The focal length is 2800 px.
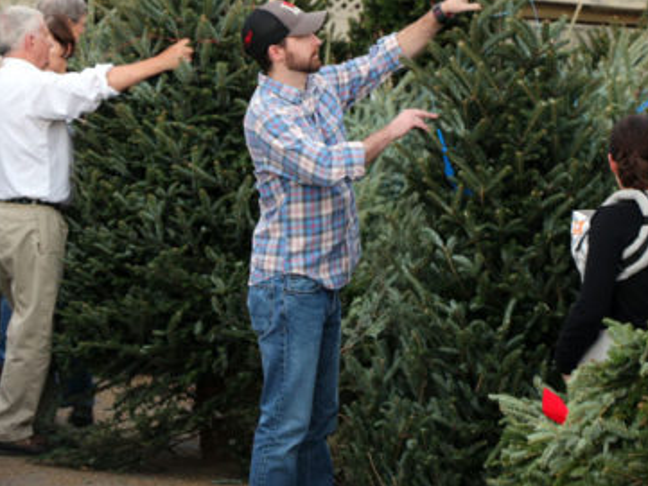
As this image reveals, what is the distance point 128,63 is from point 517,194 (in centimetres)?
415

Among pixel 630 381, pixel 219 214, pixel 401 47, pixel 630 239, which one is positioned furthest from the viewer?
pixel 219 214

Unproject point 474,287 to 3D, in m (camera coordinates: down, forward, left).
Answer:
(0.14, 8.48, -0.46)

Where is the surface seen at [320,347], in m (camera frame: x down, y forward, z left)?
(0.36, 9.61, 0.01)

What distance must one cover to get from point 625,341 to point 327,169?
10.7 ft

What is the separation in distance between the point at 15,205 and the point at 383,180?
1.69 meters

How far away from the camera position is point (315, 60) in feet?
31.3

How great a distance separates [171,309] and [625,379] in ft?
20.0

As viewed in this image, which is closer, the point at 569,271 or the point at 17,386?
the point at 569,271

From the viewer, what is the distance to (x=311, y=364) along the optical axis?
30.9ft

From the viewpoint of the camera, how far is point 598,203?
28.3 feet

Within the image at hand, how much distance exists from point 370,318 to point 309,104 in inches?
51.7

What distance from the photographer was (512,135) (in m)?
8.48

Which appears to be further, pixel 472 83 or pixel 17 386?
pixel 17 386

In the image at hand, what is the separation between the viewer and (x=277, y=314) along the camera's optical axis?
9369 millimetres

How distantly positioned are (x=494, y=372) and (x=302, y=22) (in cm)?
168

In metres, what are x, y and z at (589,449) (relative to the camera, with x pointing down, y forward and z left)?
(0.43, 5.87, -0.56)

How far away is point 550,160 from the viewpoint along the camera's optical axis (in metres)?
8.61

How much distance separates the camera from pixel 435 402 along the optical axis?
843 centimetres

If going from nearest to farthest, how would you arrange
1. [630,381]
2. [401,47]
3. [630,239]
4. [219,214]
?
[630,381] < [630,239] < [401,47] < [219,214]

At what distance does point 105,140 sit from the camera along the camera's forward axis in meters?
12.4

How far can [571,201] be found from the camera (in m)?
8.40

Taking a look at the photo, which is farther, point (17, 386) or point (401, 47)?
point (17, 386)
